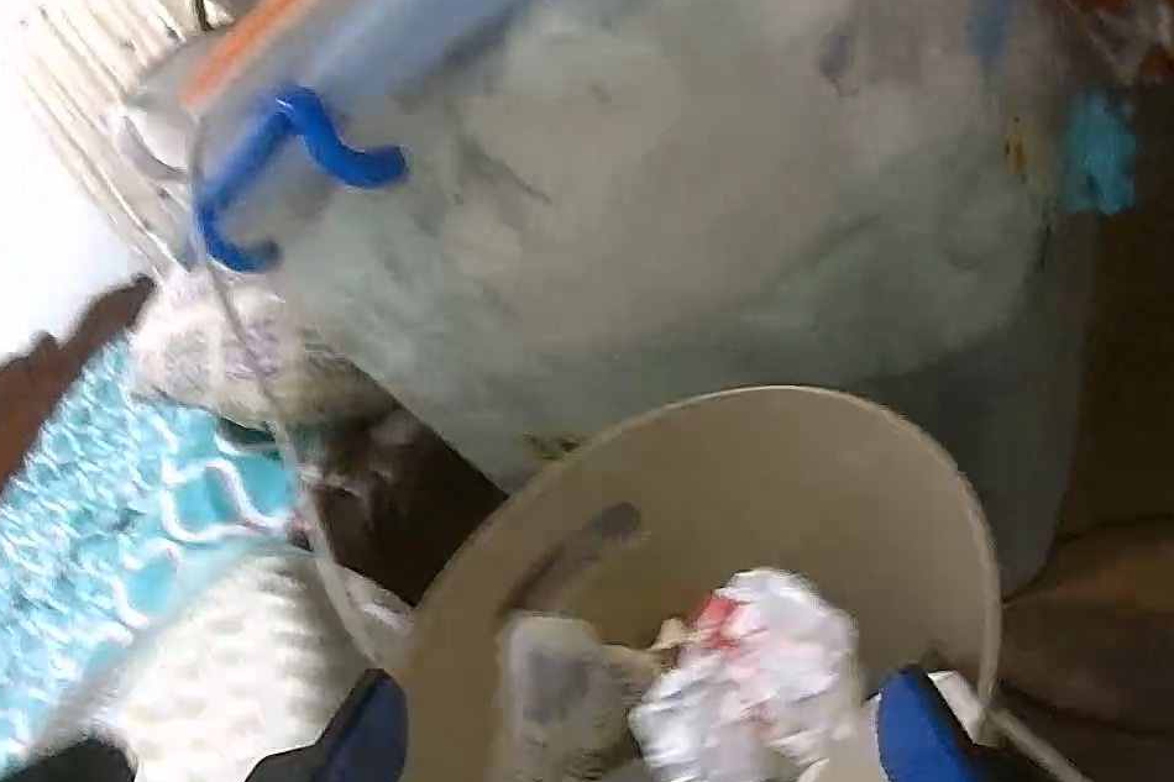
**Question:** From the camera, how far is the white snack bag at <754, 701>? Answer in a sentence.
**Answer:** In this image, the depth of the white snack bag at <754, 701> is roughly 19 centimeters.

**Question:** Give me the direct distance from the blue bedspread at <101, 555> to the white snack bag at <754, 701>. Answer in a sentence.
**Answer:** The distance from the blue bedspread at <101, 555> to the white snack bag at <754, 701> is 123 centimeters.

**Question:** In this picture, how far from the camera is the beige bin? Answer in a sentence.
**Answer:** The image puts the beige bin at a depth of 26 centimeters.

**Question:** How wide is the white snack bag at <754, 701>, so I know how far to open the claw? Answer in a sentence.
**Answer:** The span of the white snack bag at <754, 701> from edge to edge is 6 centimeters.

